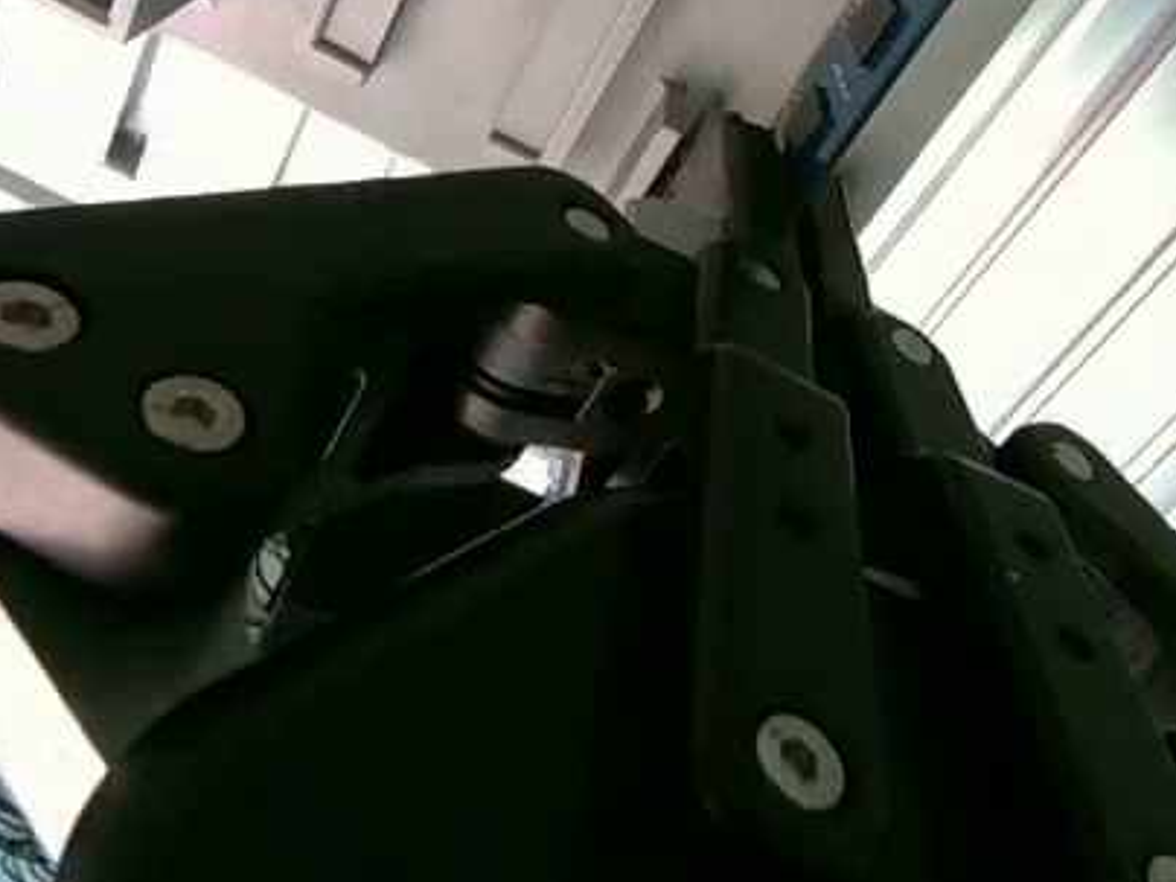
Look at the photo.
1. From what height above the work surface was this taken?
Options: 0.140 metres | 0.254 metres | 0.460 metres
0.254 metres
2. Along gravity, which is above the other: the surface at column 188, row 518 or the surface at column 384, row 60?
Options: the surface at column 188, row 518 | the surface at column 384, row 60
the surface at column 188, row 518
